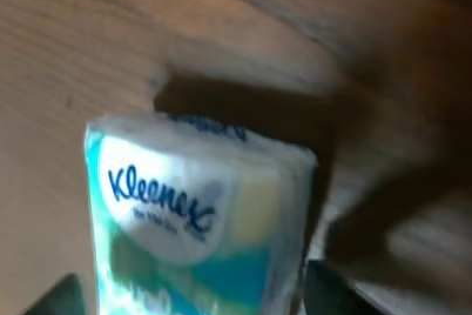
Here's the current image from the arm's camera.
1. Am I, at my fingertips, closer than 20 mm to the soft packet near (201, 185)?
No
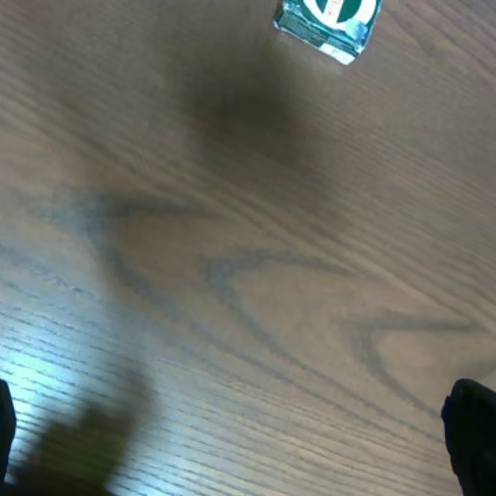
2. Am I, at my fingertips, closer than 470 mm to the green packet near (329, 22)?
Yes
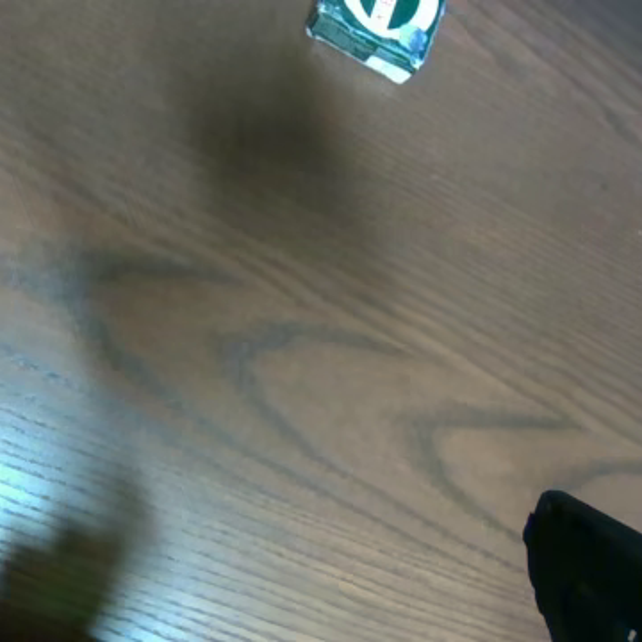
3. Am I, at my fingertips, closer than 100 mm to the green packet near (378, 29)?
No
